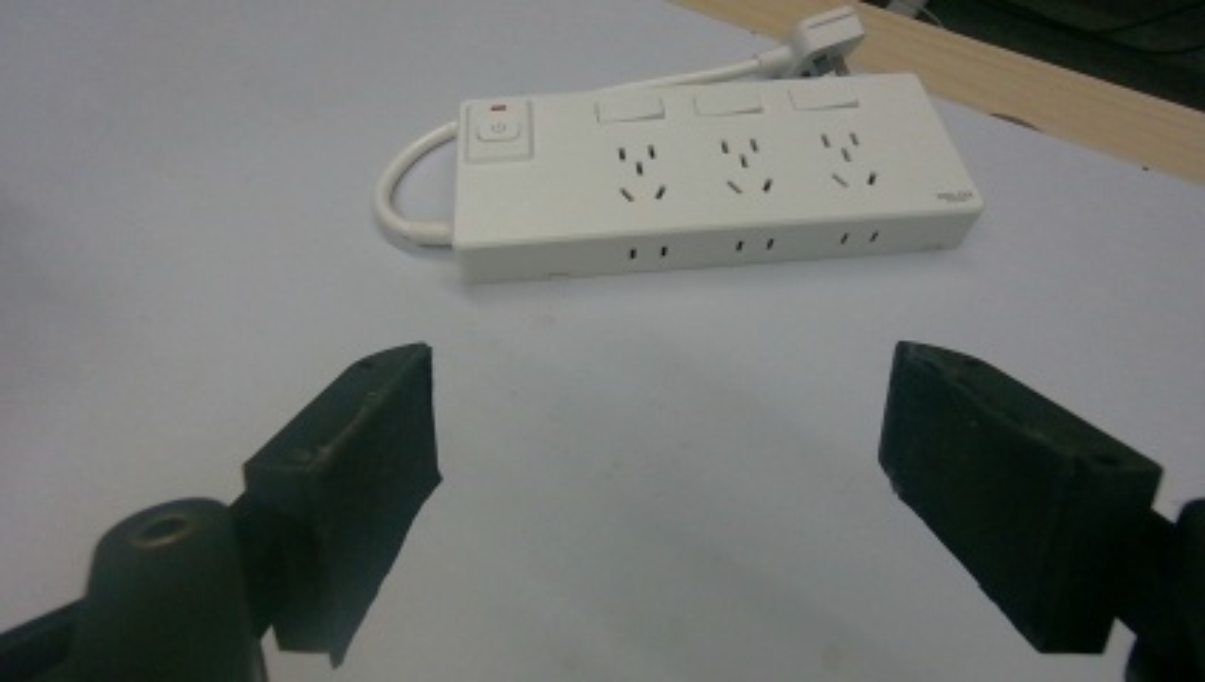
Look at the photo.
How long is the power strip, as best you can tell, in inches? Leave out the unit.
8.3
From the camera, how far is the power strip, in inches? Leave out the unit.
10.0
